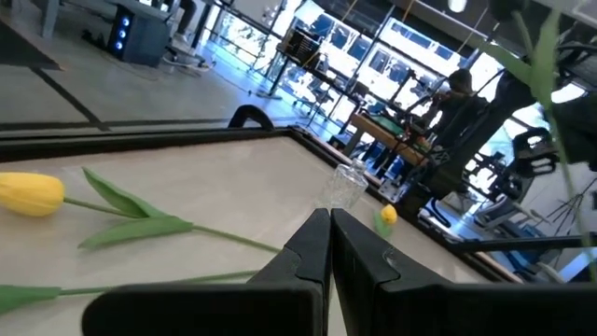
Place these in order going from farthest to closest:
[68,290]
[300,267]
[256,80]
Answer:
[256,80], [68,290], [300,267]

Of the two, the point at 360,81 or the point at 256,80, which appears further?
the point at 256,80

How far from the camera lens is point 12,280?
210 mm

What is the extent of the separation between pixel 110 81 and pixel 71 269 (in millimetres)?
2744

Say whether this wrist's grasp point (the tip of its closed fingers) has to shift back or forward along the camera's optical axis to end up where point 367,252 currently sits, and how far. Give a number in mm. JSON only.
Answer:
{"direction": "back", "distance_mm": 38}

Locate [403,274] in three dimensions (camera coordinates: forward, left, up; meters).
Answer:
(0.061, -0.021, -0.021)

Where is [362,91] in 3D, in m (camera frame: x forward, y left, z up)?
(3.921, -0.793, 1.026)

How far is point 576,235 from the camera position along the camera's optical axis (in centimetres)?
61.3

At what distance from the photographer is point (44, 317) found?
202 millimetres

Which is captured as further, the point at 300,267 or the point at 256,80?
the point at 256,80

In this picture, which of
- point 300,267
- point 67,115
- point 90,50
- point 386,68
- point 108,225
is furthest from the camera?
point 386,68

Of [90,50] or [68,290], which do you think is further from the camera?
[90,50]

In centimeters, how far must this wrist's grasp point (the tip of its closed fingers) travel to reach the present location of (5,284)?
24.2

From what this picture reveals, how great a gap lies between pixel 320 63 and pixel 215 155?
3.660 meters

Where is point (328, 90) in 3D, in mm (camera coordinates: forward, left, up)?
(3989, -362, 1068)

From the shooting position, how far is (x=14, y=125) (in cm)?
150.2

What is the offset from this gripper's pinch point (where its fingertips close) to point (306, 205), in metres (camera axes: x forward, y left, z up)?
(0.423, 0.001, -0.042)

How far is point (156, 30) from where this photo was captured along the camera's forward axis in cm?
299.8

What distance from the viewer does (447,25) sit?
379.0 cm

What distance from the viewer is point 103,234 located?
26.4cm

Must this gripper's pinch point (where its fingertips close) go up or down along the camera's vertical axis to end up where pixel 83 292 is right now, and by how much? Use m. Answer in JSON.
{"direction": "down", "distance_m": 0.073}

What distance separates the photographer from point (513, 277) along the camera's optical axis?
0.743 m

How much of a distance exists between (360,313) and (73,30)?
154.72 inches

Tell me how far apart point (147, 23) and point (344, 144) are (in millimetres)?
2224

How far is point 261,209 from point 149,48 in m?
3.270

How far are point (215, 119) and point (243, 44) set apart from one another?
1.996 metres

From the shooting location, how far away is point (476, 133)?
0.627 meters
